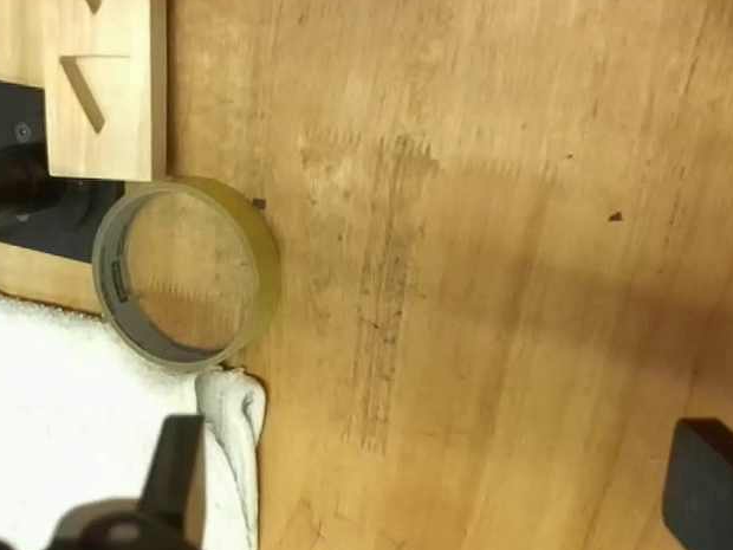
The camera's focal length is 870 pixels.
The distance from the camera to the white towel near column 47, row 428 is 42 cm.
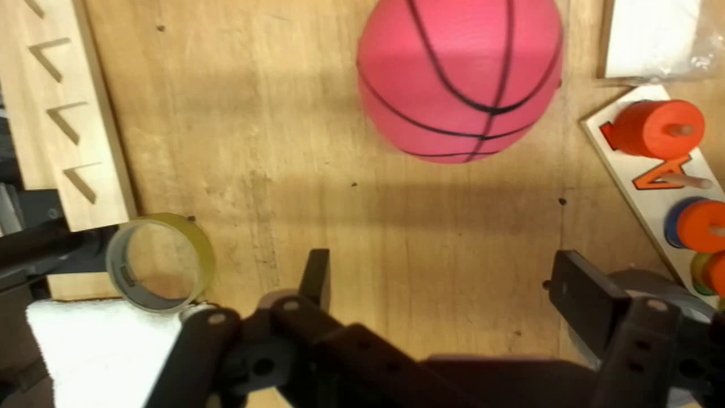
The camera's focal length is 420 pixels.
The distance from the camera to the yellow tape roll near column 158, row 260 is 37 cm.
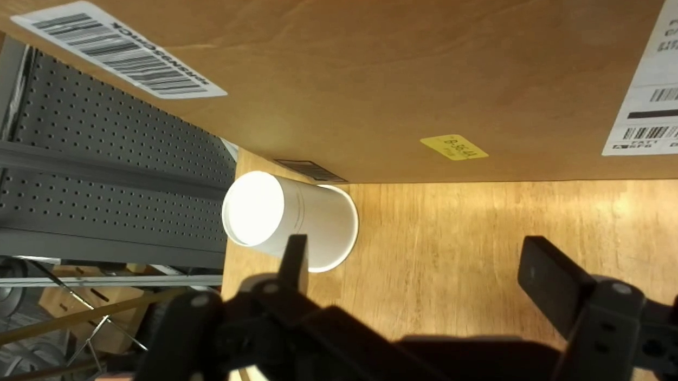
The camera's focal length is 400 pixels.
The distance from the camera to point column 56, row 275 is 164 cm.
